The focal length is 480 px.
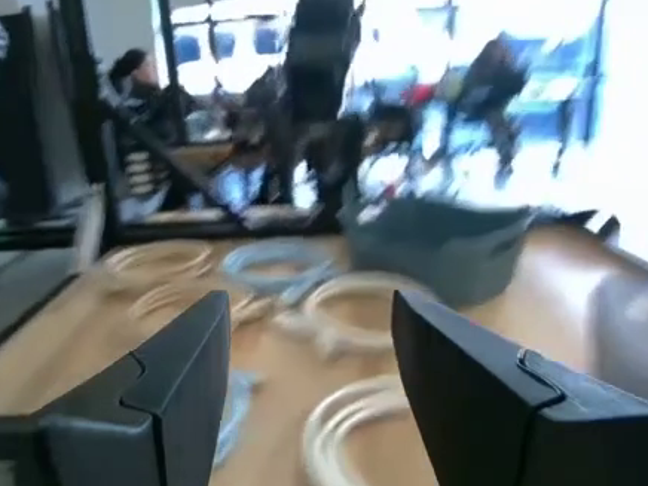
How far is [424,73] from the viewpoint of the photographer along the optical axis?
11.630 feet

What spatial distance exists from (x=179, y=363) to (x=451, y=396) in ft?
0.149

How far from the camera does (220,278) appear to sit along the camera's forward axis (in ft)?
2.104

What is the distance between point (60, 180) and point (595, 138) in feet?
12.281

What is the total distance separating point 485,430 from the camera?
7.4 cm

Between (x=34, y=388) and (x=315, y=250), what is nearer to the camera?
(x=34, y=388)

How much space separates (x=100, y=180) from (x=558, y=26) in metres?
3.603

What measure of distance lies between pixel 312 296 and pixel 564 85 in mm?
3603

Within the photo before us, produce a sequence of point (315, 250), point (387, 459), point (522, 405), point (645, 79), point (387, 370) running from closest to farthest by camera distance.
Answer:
point (522, 405), point (387, 459), point (387, 370), point (315, 250), point (645, 79)

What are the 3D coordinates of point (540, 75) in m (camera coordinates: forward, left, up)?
(3.508, -1.506, 1.180)

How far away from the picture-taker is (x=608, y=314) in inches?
20.46

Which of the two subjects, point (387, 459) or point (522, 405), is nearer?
point (522, 405)

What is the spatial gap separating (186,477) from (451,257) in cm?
47.6

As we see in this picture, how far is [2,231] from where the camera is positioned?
2.585 ft

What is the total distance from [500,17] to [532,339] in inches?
138.95

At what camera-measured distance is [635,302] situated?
54.2cm

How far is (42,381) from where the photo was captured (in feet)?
1.363

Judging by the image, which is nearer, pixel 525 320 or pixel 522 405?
pixel 522 405

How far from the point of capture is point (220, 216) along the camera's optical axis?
2.813 ft

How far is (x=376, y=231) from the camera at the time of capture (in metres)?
0.715

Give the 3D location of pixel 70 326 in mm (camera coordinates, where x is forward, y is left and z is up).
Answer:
(517, 284, -93)

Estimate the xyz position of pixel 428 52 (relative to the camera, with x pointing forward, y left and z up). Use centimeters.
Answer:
(351.5, -74.1, 136.4)

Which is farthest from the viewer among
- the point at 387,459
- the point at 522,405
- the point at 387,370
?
the point at 387,370
